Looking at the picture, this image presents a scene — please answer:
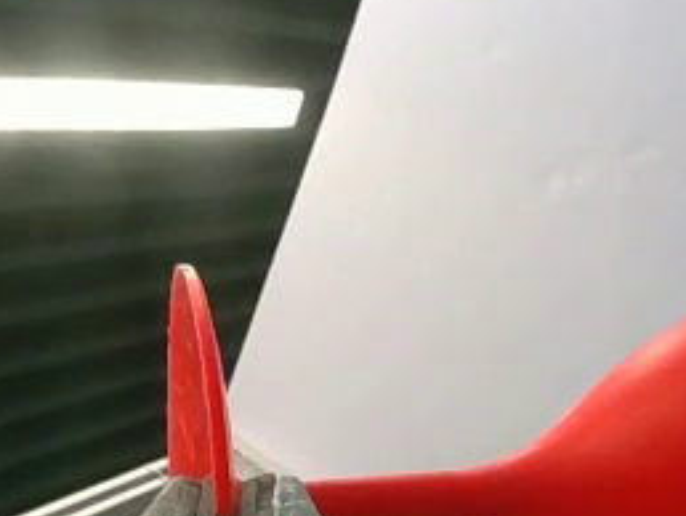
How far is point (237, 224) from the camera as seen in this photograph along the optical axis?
281.7 centimetres

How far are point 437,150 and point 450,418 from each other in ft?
0.735

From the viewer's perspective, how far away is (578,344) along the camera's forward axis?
82.3 cm

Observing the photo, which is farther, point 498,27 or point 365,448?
point 365,448

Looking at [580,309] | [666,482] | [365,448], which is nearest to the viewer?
[666,482]

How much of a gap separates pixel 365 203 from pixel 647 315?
256mm

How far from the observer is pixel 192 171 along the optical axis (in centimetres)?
257.2

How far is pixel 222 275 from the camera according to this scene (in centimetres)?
284.4

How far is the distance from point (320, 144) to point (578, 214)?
0.240 m

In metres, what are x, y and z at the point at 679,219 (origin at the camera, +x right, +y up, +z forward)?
(0.242, 0.026, 0.774)

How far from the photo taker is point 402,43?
34.62 inches

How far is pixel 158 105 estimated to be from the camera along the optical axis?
227.2cm

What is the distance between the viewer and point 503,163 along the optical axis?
842mm

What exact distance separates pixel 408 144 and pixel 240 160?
1.870m

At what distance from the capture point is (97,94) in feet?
6.919

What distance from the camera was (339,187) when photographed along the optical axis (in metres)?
0.924

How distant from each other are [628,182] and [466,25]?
0.179 m

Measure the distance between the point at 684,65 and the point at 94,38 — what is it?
1.586 metres

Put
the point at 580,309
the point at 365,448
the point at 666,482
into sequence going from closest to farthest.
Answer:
1. the point at 666,482
2. the point at 580,309
3. the point at 365,448

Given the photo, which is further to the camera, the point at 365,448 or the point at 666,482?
the point at 365,448

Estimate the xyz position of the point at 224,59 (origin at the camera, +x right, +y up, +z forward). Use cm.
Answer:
(-28.0, 46.0, 251.0)

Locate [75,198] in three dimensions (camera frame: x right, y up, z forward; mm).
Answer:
(-577, 127, 2257)

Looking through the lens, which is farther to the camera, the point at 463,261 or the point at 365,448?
the point at 365,448
